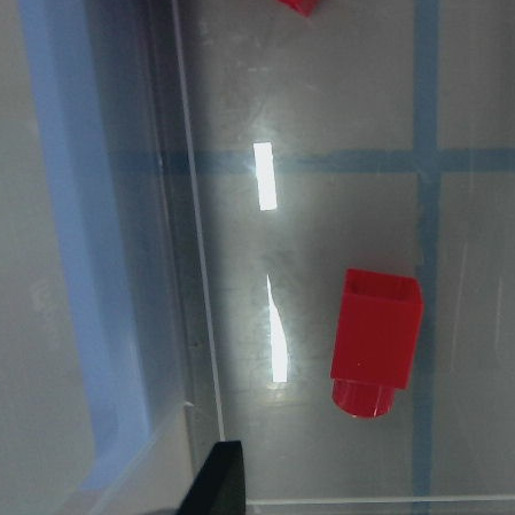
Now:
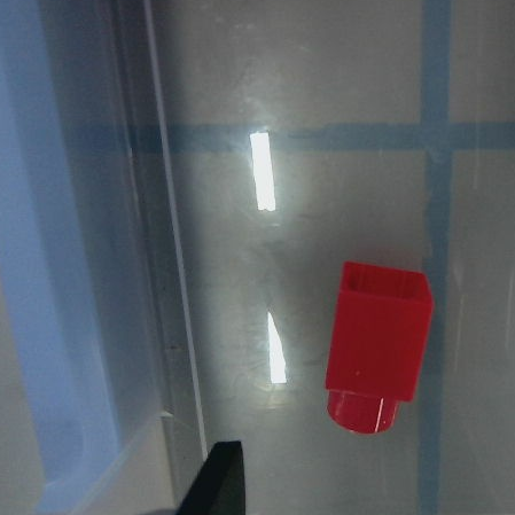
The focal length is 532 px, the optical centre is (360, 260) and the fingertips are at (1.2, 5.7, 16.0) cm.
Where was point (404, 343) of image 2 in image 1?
[398, 338]
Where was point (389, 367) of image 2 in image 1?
[386, 359]
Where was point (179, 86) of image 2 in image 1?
[206, 119]
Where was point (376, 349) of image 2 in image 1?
[374, 343]
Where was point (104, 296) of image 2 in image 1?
[140, 299]
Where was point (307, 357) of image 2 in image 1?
[314, 352]
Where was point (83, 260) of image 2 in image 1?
[123, 268]
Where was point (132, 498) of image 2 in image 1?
[158, 478]
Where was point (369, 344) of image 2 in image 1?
[369, 339]
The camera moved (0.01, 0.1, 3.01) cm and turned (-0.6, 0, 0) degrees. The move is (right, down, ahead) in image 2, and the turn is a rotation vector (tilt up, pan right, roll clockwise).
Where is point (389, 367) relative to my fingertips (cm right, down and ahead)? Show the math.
In image 1: (386, 359)
Lens distortion: small, but the shift is too small to rely on once the turn is undone
Estimated depth ~ 17.6 cm
Right of the camera = (x - centre x) * depth / focal length = (389 - 360) * 17.6 / 532 = 1.0 cm
Down from the camera = (y - centre y) * depth / focal length = (367 - 260) * 17.6 / 532 = 3.5 cm
From the fingertips = (right, down, depth) - fingertips = (1.0, 3.5, 17.6) - (1.2, 5.7, 16.0) = (-0.2, -2.2, 1.6) cm
Is that point where the fingertips would close? no
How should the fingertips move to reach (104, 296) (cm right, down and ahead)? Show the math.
In image 1: (140, 299)
Lens distortion: small
With the camera's turn undone = (140, 299) rotated by (0.6, 0, 0) degrees = (140, 293)
Shift in x = 140 - 104 = 36 px
Pixels from centre = 140 - 360 = -220 px
Depth = (focal length * move right - pixels from centre * move ahead) / shift = (532 * 0.01 - (-220) * 3.01) / 36 = (5.32 - (-662.2)) / 36 = 667.52 / 36 = 18.5 cm
Right of the camera = (x - centre x) * depth / focal length = (104 - 360) * 18.5 / 532 = -8.9 cm
Down from the camera = (y - centre y) * depth / focal length = (296 - 260) * 18.5 / 532 = 1.3 cm
From the fingertips = (right, down, depth) - fingertips = (-8.9, 1.3, 18.5) - (1.2, 5.7, 16.0) = (-10.1, -4.4, 2.5) cm
Is that point where the fingertips would close? no
